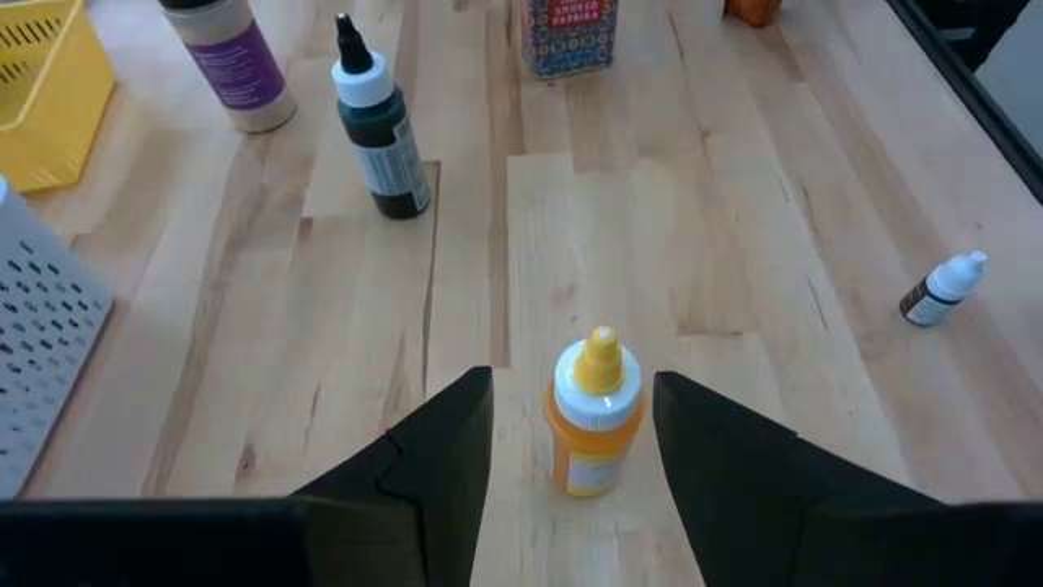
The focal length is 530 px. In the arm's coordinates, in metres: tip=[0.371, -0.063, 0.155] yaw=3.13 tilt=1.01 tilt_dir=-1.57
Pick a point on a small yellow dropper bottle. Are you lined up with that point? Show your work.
Small yellow dropper bottle: at (590, 414)
Spot straight below the gripper: (558, 552)
Gap right in the picture ≈ 0.008 m
Gap up in the picture ≈ 0.019 m
Picture right, in the arm's axes = (cos(yaw), sin(yaw)) = (cos(3.13), sin(3.13)) = (-1.000, 0.012)
Picture up, in the arm's axes = (-sin(yaw), cos(yaw)) = (-0.012, -1.000)
Move = gap right · picture right + gap up · picture up = 0.008 · (-1.000, 0.012) + 0.019 · (-0.012, -1.000) = (-0.008, -0.019) m
Target = tip + move = (0.371, -0.063) + (-0.008, -0.019) = (0.363, -0.082) m
Distance to move = √((-0.008)² + (-0.019)²) = 0.021 m
Lined up (within 0.02 m)? 0.021 ≥ 0.02, so no
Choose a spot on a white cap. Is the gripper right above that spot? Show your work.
White cap: at (362, 83)
Spot straight below the gripper: (558, 552)
Gap right in the picture ≈ -0.090 m
Gap up in the picture ≈ 0.185 m
Picture right, in the arm's axes = (cos(yaw), sin(yaw)) = (cos(3.13), sin(3.13)) = (-1.000, 0.012)
Picture up, in the arm's axes = (-sin(yaw), cos(yaw)) = (-0.012, -1.000)
Move = gap right · picture right + gap up · picture up = -0.090 · (-1.000, 0.012) + 0.185 · (-0.012, -1.000) = (0.088, -0.186) m
Target = tip + move = (0.371, -0.063) + (0.088, -0.186) = (0.459, -0.249) m
Distance to move = √(0.088² + (-0.186)²) = 0.206 m
Lined up (within 0.02 m)? 0.206 ≥ 0.02, so no
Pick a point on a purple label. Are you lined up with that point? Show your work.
Purple label: at (228, 61)
Spot straight below the gripper: (558, 552)
Gap right in the picture ≈ -0.202 m
Gap up in the picture ≈ 0.271 m
Picture right, in the arm's axes = (cos(yaw), sin(yaw)) = (cos(3.13), sin(3.13)) = (-1.000, 0.012)
Picture up, in the arm's axes = (-sin(yaw), cos(yaw)) = (-0.012, -1.000)
Move = gap right · picture right + gap up · picture up = -0.202 · (-1.000, 0.012) + 0.271 · (-0.012, -1.000) = (0.199, -0.273) m
Target = tip + move = (0.371, -0.063) + (0.199, -0.273) = (0.570, -0.336) m
Distance to move = √(0.199² + (-0.273)²) = 0.338 m
Lined up (within 0.02 m)? 0.338 ≥ 0.02, so no
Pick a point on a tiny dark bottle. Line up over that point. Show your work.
Tiny dark bottle: at (942, 292)
Spot straight below the gripper: (558, 552)
Gap right in the picture ≈ 0.187 m
Gap up in the picture ≈ 0.106 m
Picture right, in the arm's axes = (cos(yaw), sin(yaw)) = (cos(3.13), sin(3.13)) = (-1.000, 0.012)
Picture up, in the arm's axes = (-sin(yaw), cos(yaw)) = (-0.012, -1.000)
Move = gap right · picture right + gap up · picture up = 0.187 · (-1.000, 0.012) + 0.106 · (-0.012, -1.000) = (-0.188, -0.104) m
Target = tip + move = (0.371, -0.063) + (-0.188, -0.104) = (0.183, -0.167) m
Distance to move = √((-0.188)² + (-0.104)²) = 0.215 m
Lined up before the move (within 0.02 m)? 0.215 ≥ 0.02, so no
